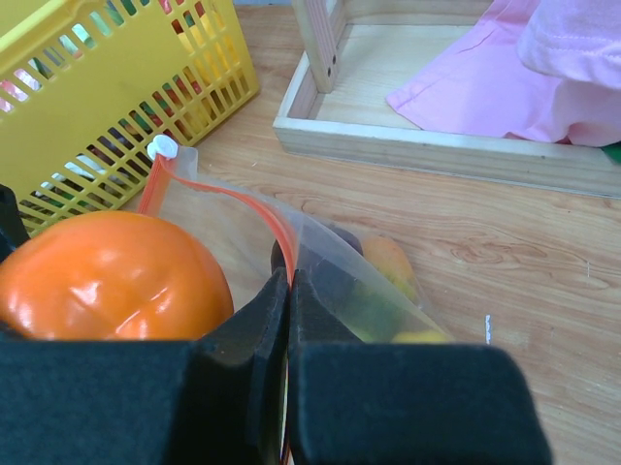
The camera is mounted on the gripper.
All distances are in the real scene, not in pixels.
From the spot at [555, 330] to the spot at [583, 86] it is 19.6 centimetres.
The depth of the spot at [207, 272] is 12.8 centimetres.
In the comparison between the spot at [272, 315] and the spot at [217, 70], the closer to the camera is the spot at [272, 315].
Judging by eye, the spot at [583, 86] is 24.6 centimetres from the camera.
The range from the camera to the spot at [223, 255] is 43.7 centimetres.
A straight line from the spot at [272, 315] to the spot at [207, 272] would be 4.1 centimetres long.
